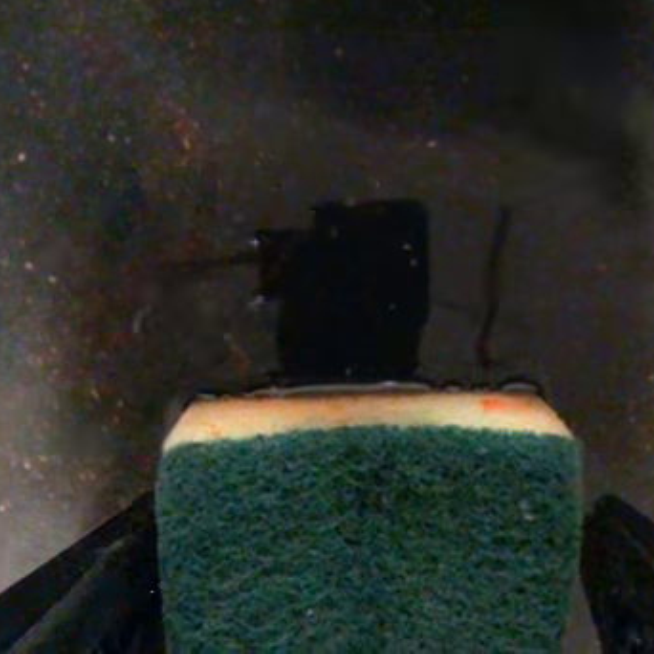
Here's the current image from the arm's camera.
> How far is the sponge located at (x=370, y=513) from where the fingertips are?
2.1 centimeters
